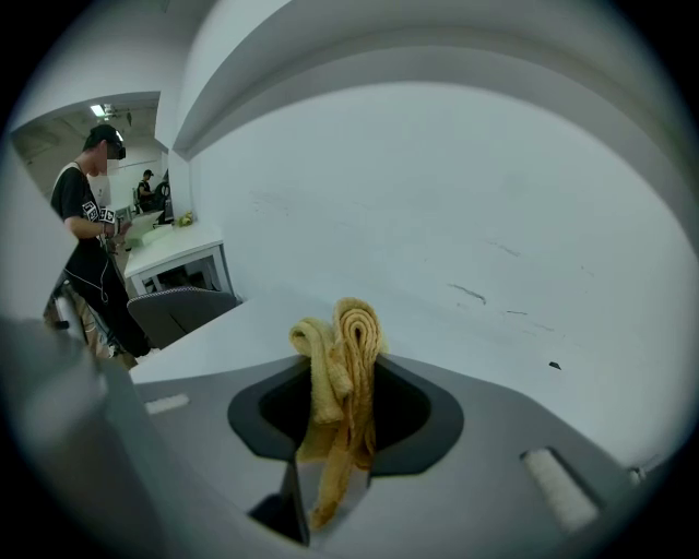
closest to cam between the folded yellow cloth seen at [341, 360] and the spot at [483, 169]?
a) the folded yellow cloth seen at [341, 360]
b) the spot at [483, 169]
a
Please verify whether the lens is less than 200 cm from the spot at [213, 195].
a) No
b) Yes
b
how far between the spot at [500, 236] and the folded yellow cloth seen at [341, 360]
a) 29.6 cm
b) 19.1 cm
a
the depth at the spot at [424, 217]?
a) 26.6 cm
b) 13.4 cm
a
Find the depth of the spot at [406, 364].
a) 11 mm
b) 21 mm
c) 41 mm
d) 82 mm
d
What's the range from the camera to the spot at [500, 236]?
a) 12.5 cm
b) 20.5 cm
b
